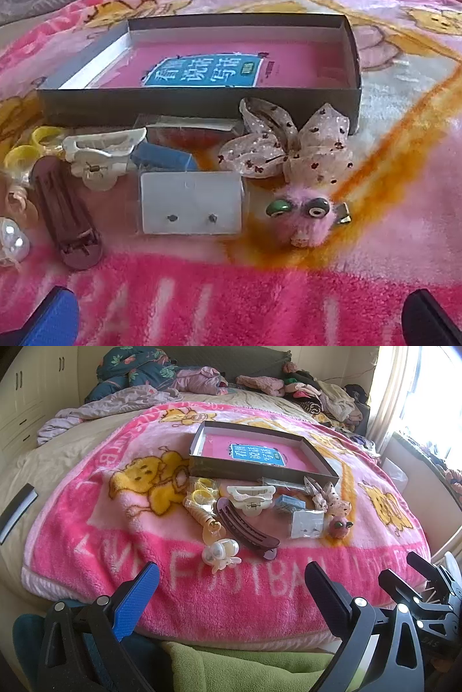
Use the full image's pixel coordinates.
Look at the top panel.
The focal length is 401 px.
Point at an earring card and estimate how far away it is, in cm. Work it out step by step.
Position in the image: (193, 204)
Opposite edges: (140, 204), (243, 204)
Apparent size = 243 − 140 = 103 px
Actual size ≈ 6.7 cm
Depth = focal length × actual size ÷ apparent size = 401 × 6.7 ÷ 103 = 26.1 cm
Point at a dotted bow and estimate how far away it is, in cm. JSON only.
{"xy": [286, 145], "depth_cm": 28.5}
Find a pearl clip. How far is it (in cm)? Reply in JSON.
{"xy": [3, 242], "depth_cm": 23.0}
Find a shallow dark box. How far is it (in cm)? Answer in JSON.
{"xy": [203, 101], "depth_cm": 32.2}
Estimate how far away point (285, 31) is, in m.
0.492
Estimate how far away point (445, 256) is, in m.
0.222
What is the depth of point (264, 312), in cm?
21.2
